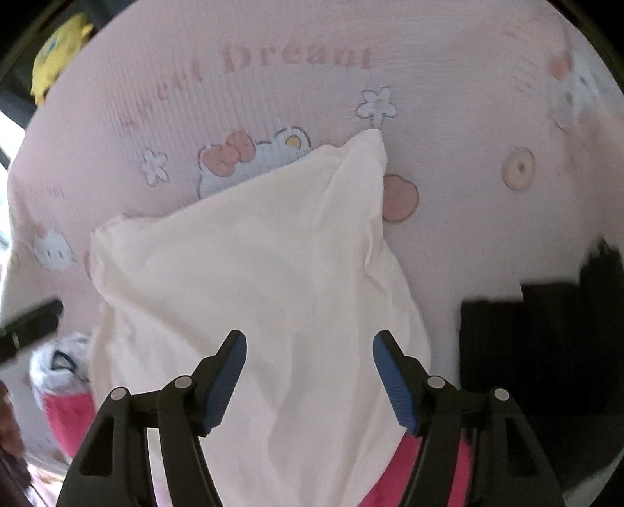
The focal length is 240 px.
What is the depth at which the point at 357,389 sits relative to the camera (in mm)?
213

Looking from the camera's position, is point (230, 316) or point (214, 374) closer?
point (214, 374)

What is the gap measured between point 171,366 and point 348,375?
0.23 m

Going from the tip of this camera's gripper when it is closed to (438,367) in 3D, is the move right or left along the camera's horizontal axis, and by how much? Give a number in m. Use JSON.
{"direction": "right", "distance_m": 0.134}

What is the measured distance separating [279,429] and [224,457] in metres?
0.09

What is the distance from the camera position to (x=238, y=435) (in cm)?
21.2

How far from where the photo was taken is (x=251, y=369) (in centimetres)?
23.8

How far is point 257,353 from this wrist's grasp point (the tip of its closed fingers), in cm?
13.8

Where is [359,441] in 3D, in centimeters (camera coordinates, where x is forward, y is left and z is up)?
(18.5, -4.7, -17.0)

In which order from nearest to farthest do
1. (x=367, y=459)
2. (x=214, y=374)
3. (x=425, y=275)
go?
1. (x=214, y=374)
2. (x=367, y=459)
3. (x=425, y=275)

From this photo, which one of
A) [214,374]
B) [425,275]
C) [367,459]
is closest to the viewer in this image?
[214,374]

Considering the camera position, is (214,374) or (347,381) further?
(347,381)

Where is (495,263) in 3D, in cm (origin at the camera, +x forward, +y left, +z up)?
(22.9, -22.5, 0.5)

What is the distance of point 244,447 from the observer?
203 mm

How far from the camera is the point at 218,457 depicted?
7.99 inches

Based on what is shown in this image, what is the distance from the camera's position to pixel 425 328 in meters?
0.23

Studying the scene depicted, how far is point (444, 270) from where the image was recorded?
9.57 inches

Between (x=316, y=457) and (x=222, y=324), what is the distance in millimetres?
180

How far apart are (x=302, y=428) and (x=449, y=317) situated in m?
0.20

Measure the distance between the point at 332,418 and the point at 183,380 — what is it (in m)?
0.18

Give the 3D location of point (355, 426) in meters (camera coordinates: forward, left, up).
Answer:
(0.194, -0.043, -0.156)

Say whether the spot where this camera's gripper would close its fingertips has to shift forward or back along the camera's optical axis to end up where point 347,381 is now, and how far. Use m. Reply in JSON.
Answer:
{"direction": "forward", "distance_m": 0.090}

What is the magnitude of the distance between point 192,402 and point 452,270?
272mm

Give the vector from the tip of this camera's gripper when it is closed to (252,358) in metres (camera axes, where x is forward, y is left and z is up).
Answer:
(0.112, 0.064, -0.062)

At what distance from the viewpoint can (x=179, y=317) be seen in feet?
0.89

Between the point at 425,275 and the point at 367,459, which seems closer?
the point at 367,459

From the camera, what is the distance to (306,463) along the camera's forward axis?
0.19 m
